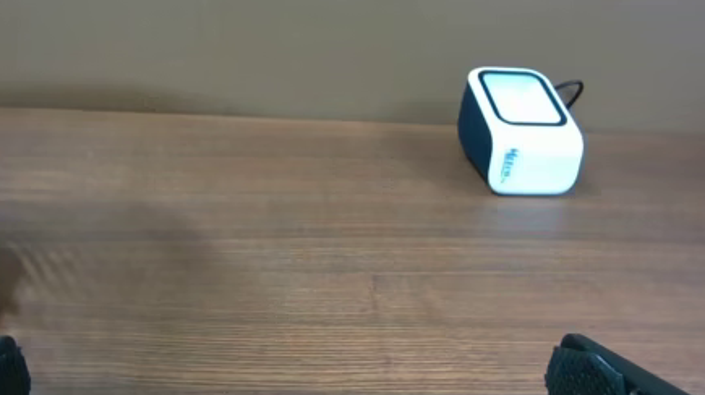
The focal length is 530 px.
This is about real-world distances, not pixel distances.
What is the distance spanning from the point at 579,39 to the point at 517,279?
0.345 m

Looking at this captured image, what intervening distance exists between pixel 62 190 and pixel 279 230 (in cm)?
19.6

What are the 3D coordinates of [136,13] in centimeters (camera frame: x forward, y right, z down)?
(54.1, -23.4, -20.0)

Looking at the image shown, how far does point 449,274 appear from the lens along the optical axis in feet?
1.331

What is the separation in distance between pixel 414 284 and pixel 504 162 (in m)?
0.174

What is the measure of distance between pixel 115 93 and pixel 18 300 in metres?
0.331

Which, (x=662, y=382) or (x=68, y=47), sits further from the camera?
(x=68, y=47)

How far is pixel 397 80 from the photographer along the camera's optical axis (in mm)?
620

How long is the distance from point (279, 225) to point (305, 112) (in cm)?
23.3

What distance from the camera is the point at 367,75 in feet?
2.011

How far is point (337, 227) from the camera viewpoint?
43.9cm

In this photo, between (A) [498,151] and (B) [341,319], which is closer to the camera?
(B) [341,319]

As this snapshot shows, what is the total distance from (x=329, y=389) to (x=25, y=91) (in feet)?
1.678

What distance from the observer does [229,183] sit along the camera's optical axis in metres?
0.478

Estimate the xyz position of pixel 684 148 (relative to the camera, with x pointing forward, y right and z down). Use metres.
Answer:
(0.675, 0.396, -0.060)

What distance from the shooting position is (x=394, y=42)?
0.596 m

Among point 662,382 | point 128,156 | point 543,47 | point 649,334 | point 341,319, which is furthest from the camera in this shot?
point 543,47

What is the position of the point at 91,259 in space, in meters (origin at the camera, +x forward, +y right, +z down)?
(0.364, -0.189, 0.046)

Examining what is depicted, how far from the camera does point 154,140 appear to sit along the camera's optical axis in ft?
1.750

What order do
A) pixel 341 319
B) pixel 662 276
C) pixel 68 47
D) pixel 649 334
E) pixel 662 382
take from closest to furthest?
1. pixel 662 382
2. pixel 341 319
3. pixel 649 334
4. pixel 662 276
5. pixel 68 47

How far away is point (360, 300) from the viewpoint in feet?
1.212

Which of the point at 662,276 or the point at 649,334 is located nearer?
the point at 649,334

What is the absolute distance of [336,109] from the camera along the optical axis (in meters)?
0.631
